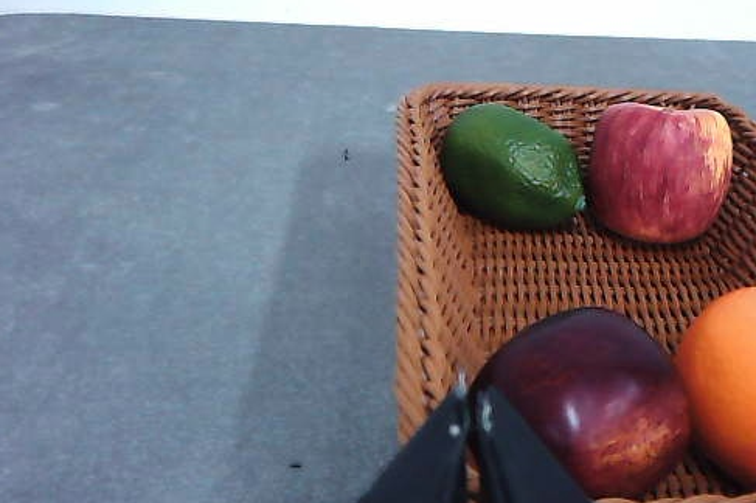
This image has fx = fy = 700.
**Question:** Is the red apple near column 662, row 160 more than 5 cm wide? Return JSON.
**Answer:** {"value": true}

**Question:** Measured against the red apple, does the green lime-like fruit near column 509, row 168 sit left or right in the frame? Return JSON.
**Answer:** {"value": "left"}

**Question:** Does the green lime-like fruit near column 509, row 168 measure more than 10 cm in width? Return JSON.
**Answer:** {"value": false}

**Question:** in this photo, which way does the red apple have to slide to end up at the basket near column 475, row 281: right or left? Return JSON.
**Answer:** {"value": "left"}

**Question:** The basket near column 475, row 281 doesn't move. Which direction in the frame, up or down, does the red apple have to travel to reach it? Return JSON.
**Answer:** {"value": "down"}

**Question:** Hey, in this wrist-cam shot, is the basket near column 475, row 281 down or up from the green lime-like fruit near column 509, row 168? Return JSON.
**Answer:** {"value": "down"}

